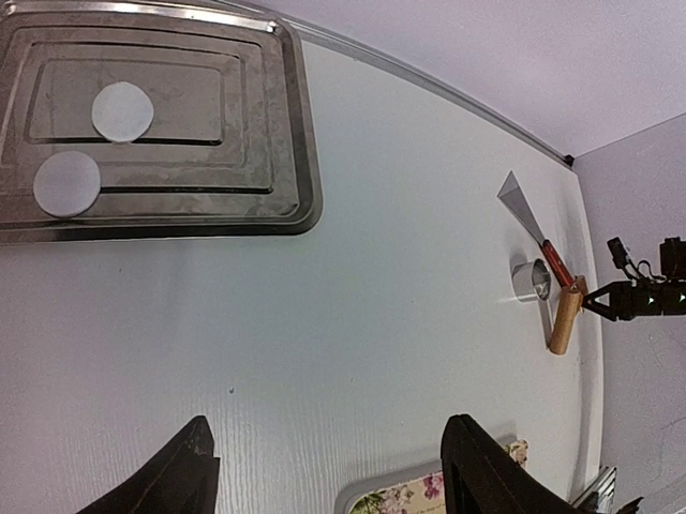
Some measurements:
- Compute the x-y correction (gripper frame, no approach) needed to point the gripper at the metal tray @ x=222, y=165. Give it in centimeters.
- 9.6 cm to the left and 2.5 cm up should do it.
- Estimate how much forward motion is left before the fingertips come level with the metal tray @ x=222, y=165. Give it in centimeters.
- 23.6 cm more.
